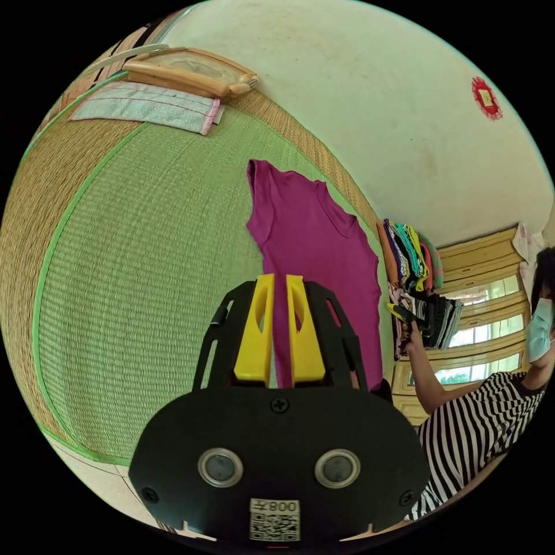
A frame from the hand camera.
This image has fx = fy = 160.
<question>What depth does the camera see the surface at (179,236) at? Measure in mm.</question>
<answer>I'd say 199 millimeters.</answer>
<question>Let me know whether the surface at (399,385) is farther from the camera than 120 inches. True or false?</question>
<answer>False</answer>
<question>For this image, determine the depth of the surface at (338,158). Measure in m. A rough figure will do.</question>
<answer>Roughly 0.73 meters.</answer>
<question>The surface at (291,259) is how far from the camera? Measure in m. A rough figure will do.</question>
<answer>0.33 meters.</answer>
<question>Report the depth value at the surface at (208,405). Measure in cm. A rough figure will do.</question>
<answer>The depth is 5 centimeters.</answer>
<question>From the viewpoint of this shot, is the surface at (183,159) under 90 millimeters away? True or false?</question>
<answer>False</answer>
